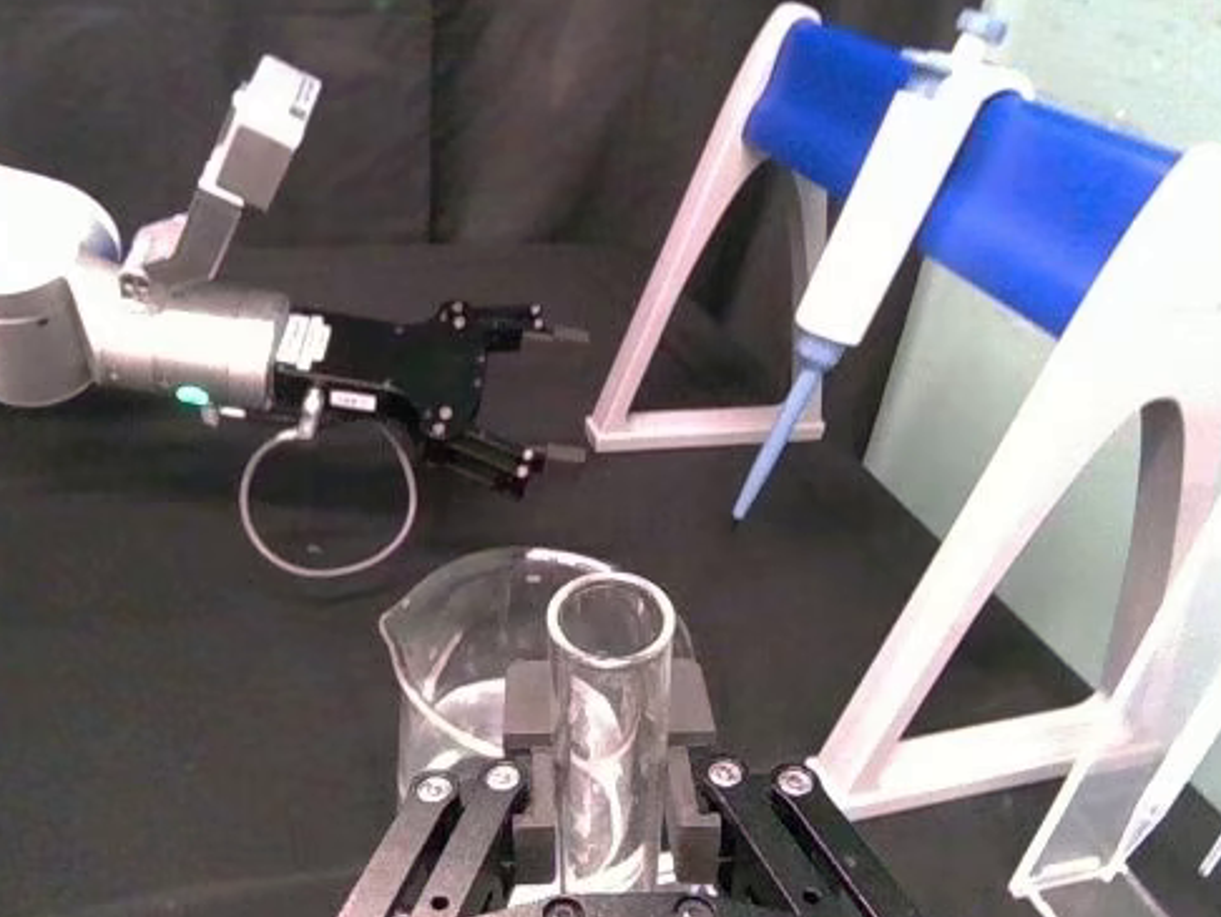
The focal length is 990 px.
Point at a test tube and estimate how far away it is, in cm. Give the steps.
Pixel: (611, 621)
Edge pixels: (553, 732), (667, 732)
Span in the image = 667 - 553 = 114 px
Physical span ≈ 1.6 cm
Distance from the camera = focal length · physical span / span in the image = 990 · 1.6 / 114 = 13.9 cm
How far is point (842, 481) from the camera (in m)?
0.63
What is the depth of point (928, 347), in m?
1.01
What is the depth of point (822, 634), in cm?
50.9
